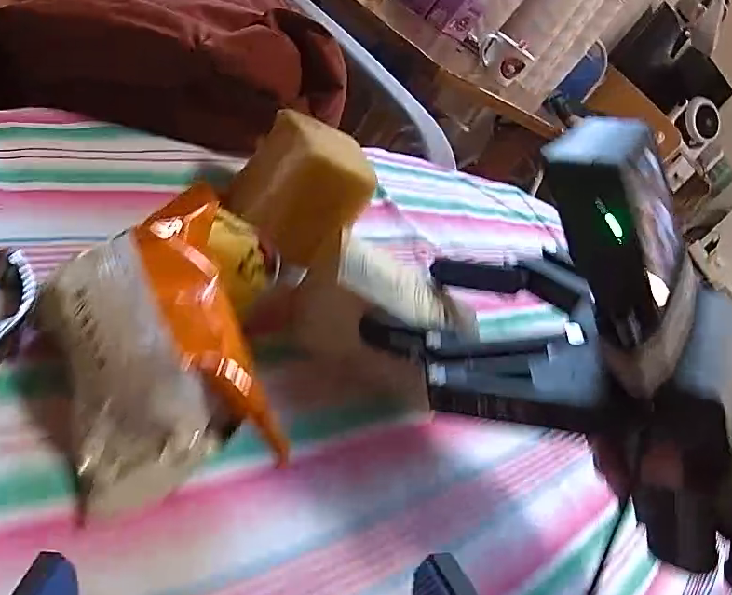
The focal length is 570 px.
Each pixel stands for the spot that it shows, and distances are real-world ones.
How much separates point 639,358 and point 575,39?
161.2cm

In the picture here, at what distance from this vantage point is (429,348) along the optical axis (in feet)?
0.816

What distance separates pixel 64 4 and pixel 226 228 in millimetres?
211

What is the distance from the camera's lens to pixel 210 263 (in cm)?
20.4

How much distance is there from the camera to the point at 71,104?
335mm

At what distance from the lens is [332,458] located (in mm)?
265

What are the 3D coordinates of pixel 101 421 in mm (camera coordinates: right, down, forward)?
(-88, 40, 175)

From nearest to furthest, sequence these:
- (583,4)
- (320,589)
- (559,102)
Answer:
(320,589) → (583,4) → (559,102)

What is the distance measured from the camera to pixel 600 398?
0.649 feet

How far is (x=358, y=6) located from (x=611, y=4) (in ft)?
3.061

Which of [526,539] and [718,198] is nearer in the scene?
[526,539]

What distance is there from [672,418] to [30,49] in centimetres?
41.6

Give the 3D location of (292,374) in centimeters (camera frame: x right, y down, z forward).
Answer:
(-3.7, 3.9, 28.8)

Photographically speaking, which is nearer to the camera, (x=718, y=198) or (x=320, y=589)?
(x=320, y=589)

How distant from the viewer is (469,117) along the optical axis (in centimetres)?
114.7

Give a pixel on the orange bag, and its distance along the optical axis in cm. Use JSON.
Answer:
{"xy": [201, 314], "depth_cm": 18.6}

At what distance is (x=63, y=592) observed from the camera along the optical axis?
0.089m

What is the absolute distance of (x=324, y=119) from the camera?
37.0 centimetres
